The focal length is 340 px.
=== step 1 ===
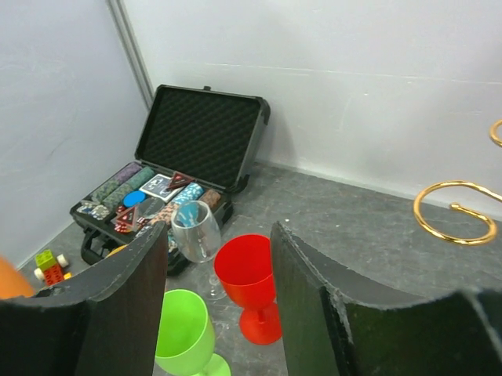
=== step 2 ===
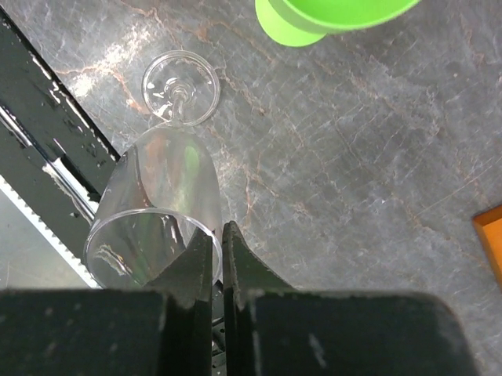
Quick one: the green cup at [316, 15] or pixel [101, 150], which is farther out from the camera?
Pixel [101, 150] is the farther one.
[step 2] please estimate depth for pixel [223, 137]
32.8 cm or so.
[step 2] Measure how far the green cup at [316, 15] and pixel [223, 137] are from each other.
About 18.8 cm apart.
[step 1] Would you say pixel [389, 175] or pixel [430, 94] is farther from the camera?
It's pixel [389, 175].
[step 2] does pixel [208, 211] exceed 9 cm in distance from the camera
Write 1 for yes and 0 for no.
1
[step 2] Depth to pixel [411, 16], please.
29.7 cm, roughly.
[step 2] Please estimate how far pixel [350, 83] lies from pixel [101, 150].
Close to 24.7 cm.
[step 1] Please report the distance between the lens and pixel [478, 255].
Roughly 58.3 cm from the viewpoint.
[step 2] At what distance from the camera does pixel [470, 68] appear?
The depth is 31.2 cm.
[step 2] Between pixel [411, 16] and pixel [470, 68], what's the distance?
~7.2 cm
